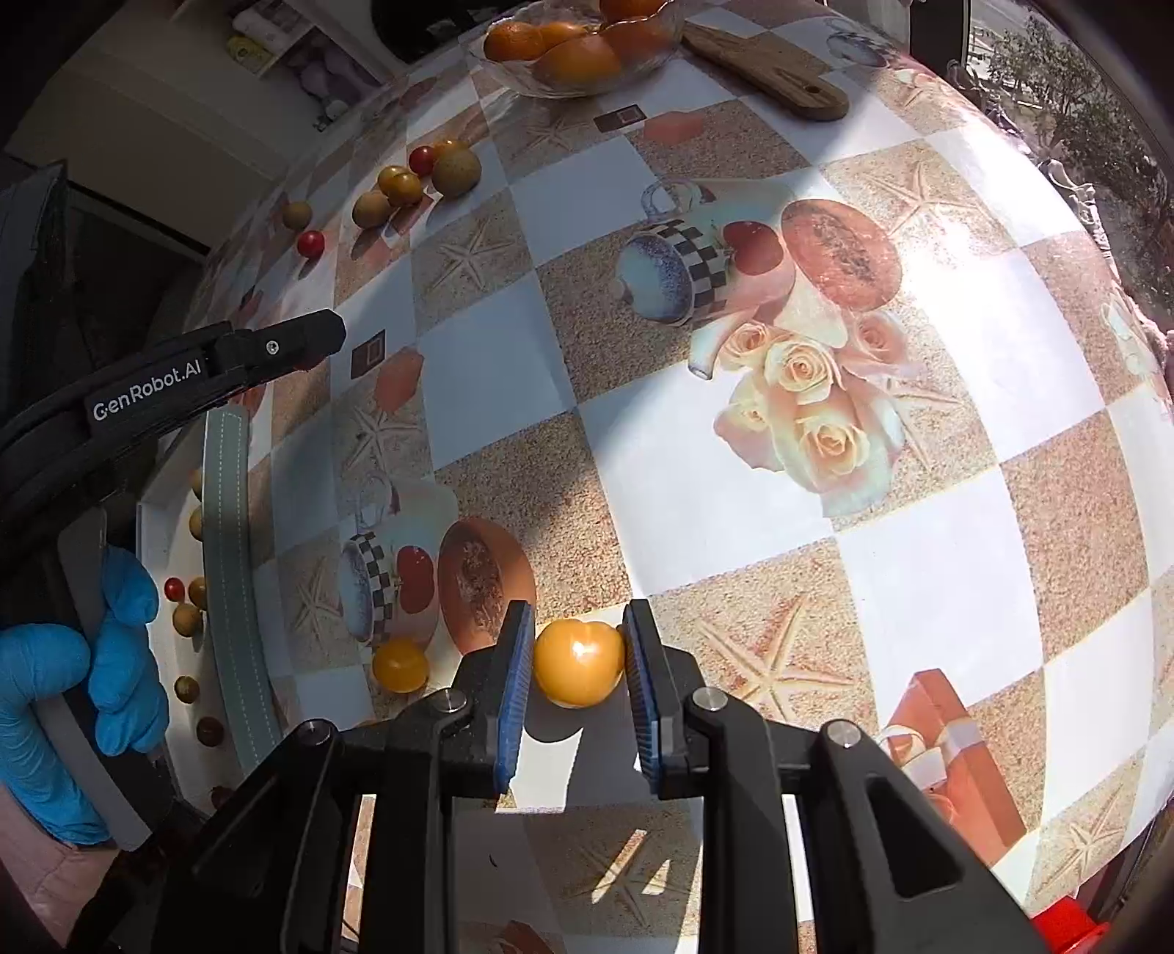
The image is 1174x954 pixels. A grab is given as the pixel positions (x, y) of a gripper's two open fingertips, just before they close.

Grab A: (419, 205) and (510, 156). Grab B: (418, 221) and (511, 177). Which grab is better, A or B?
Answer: A

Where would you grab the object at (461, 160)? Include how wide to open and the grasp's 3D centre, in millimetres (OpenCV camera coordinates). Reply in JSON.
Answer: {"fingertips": [[421, 225], [503, 137]], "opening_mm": 69, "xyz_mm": [-60, -172, 190]}

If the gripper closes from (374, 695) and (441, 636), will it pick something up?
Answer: Yes

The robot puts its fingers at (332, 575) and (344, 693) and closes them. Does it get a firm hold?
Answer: No

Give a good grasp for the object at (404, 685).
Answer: [[393, 614], [420, 718]]

